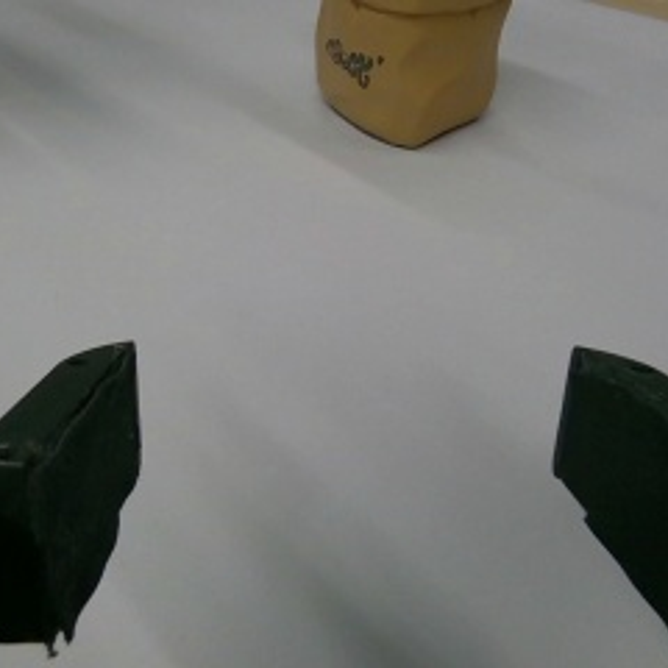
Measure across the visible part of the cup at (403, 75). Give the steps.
Real span ~ 7.9 cm
Opposite edges: (318, 75), (496, 75)
Apparent span = 496 - 318 = 178 px
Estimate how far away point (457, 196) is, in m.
0.245
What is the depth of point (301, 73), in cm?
32.4
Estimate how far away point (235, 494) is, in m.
0.169
